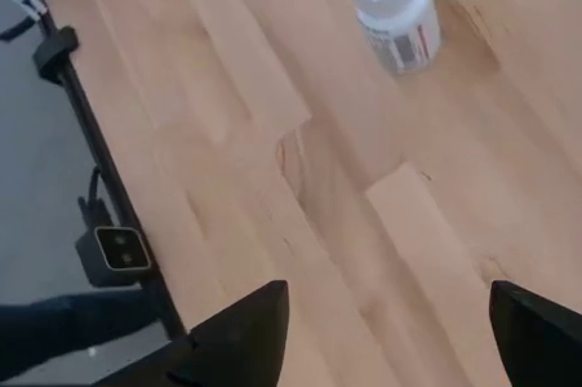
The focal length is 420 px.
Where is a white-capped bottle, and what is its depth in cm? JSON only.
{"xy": [396, 10], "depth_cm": 25.1}
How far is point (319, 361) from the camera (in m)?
0.327
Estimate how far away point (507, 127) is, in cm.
29.8
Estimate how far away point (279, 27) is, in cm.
36.7
